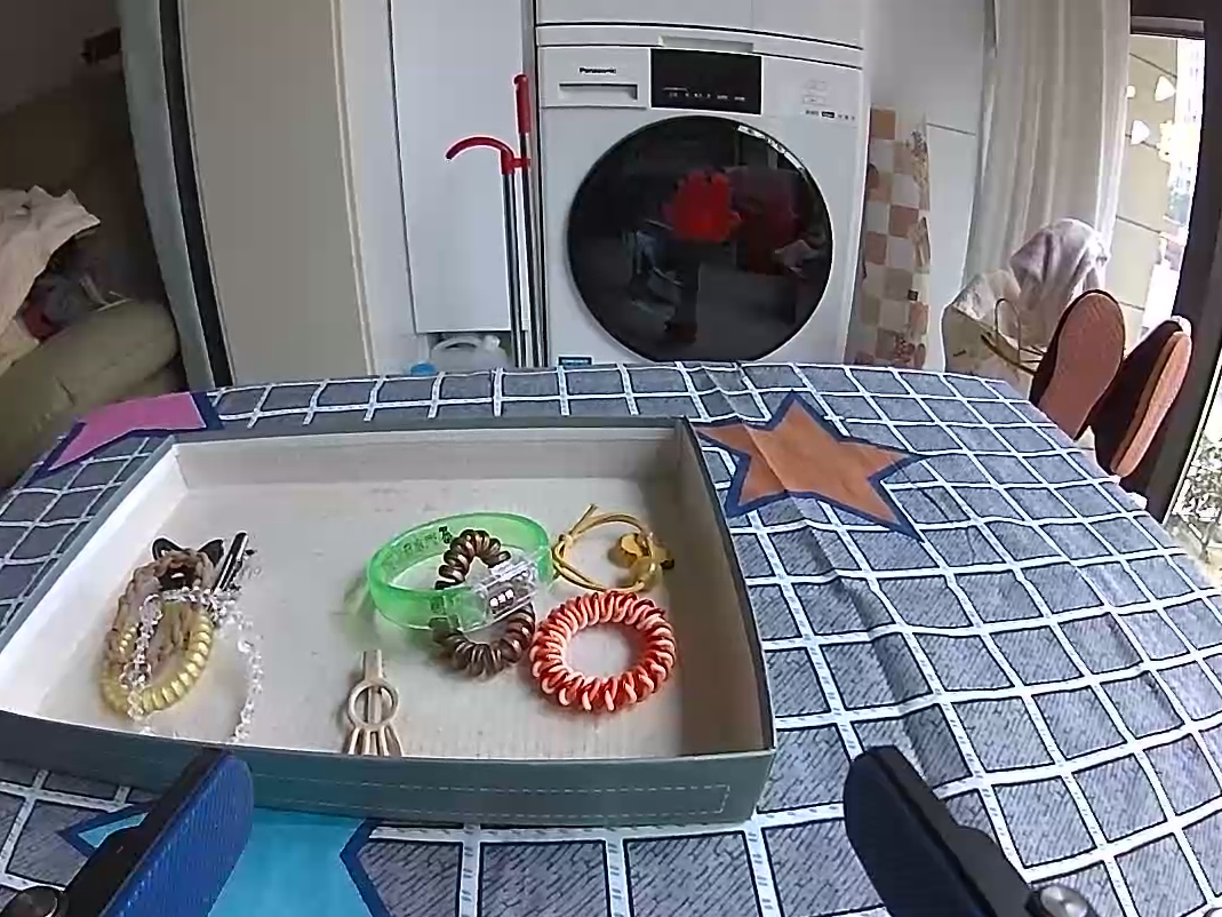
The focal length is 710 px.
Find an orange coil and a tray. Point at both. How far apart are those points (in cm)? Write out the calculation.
Orange coil: pixel (606, 606), depth ≈ 27.2 cm
Tray: pixel (206, 488), depth ≈ 37.7 cm
Difference in the image plane ≈ 23.0 cm
Depth difference = 37.7 − 27.2 = 10.5 cm
Distance = √(difference in the image plane² + depth difference²) = √(23.0² + 10.5²) = 25.3 cm
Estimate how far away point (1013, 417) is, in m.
0.435
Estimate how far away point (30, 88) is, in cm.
136.6
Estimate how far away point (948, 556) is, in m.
0.308
